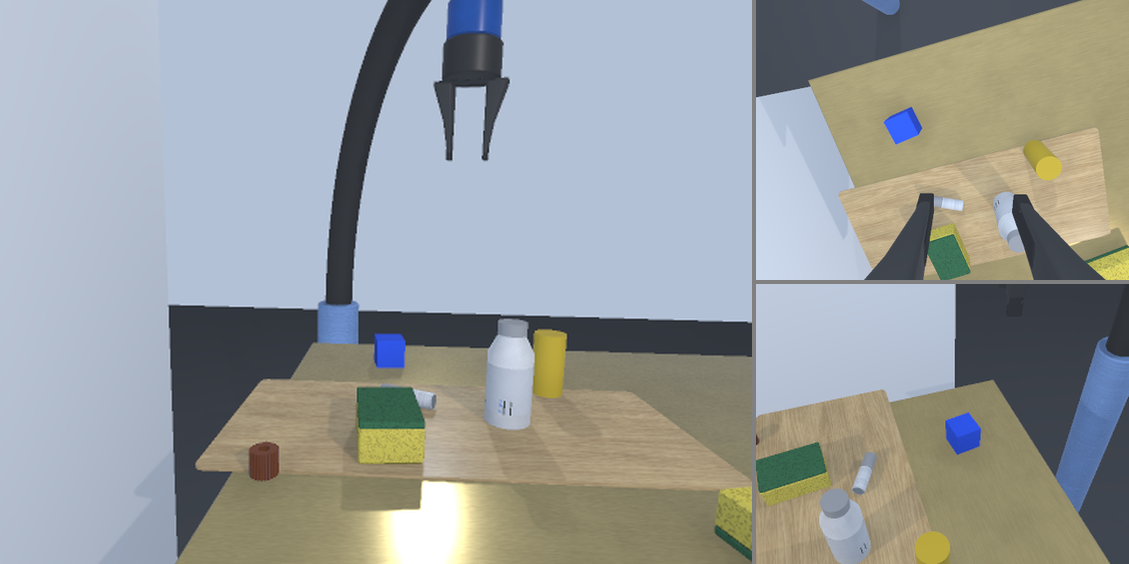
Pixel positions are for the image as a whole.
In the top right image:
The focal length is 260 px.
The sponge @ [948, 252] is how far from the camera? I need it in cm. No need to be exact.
46 cm
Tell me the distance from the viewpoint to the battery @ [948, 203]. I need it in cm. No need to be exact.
46 cm
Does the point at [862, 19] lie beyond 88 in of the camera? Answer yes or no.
no
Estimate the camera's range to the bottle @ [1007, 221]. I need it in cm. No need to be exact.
39 cm
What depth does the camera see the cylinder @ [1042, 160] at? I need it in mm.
357 mm
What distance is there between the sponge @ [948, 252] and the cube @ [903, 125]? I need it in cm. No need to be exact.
24 cm
